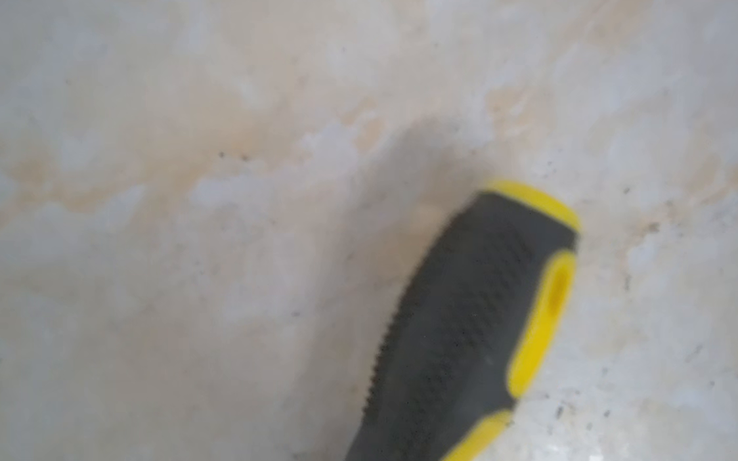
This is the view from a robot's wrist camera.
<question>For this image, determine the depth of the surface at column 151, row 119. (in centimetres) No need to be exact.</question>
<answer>8 cm</answer>
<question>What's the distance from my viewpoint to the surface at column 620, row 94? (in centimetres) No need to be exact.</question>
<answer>9 cm</answer>
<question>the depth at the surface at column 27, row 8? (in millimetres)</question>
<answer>75 mm</answer>
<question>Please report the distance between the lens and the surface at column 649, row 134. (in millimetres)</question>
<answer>94 mm</answer>
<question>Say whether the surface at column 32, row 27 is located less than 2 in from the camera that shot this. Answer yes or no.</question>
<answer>No</answer>
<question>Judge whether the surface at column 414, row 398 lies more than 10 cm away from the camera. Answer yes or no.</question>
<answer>No</answer>
